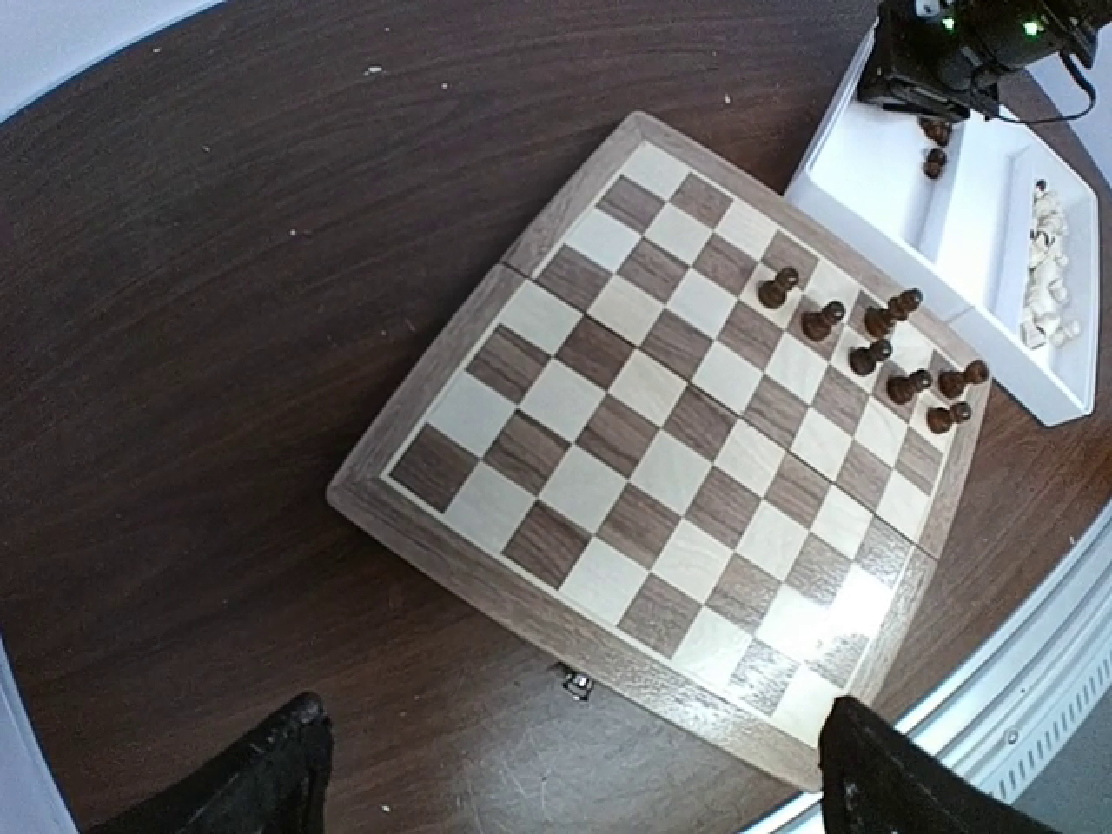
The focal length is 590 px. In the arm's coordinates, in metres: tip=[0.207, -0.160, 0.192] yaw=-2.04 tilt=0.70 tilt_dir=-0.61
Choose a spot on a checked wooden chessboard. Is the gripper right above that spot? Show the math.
Checked wooden chessboard: at (650, 476)
Spot straight below the gripper: (534, 650)
Error right in the picture ≈ 0.052 m
Error up in the picture ≈ 0.079 m
Picture right, in the arm's axes = (cos(yaw), sin(yaw)) = (cos(-2.04), sin(-2.04)) = (-0.452, -0.892)
Picture up, in the arm's axes = (-sin(yaw), cos(yaw)) = (0.892, -0.452)
Move = error right * picture right + error up * picture up = 0.052 * (-0.452, -0.892) + 0.079 * (0.892, -0.452) = (0.047, -0.082) m
Goal = tip + move = (0.207, -0.160) + (0.047, -0.082) = (0.254, -0.242) m
Length of the move = sqrt(0.047^2 + (-0.082)^2) = 0.095 m
Lined up (within 0.02 m)? 0.095 >= 0.02, so no
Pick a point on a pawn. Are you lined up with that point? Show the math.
Pawn: at (817, 322)
Spot straight below the gripper: (534, 650)
Error right in the picture ≈ 0.143 m
Error up in the picture ≈ 0.160 m
Picture right, in the arm's axes = (cos(yaw), sin(yaw)) = (cos(-2.04), sin(-2.04)) = (-0.452, -0.892)
Picture up, in the arm's axes = (-sin(yaw), cos(yaw)) = (0.892, -0.452)
Move = error right * picture right + error up * picture up = 0.143 * (-0.452, -0.892) + 0.160 * (0.892, -0.452) = (0.078, -0.200) m
Goal = tip + move = (0.207, -0.160) + (0.078, -0.200) = (0.285, -0.360) m
Length of the move = sqrt(0.078^2 + (-0.200)^2) = 0.215 m
Lined up (within 0.02 m)? 0.215 >= 0.02, so no
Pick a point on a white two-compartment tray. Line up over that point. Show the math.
White two-compartment tray: at (890, 204)
Spot straight below the gripper: (534, 650)
Error right in the picture ≈ 0.248 m
Error up in the picture ≈ 0.285 m
Picture right, in the arm's axes = (cos(yaw), sin(yaw)) = (cos(-2.04), sin(-2.04)) = (-0.452, -0.892)
Picture up, in the arm's axes = (-sin(yaw), cos(yaw)) = (0.892, -0.452)
Move = error right * picture right + error up * picture up = 0.248 * (-0.452, -0.892) + 0.285 * (0.892, -0.452) = (0.142, -0.350) m
Goal = tip + move = (0.207, -0.160) + (0.142, -0.350) = (0.349, -0.510) m
Length of the move = sqrt(0.142^2 + (-0.350)^2) = 0.378 m
Already lined up (within 0.02 m)? 0.378 >= 0.02, so no
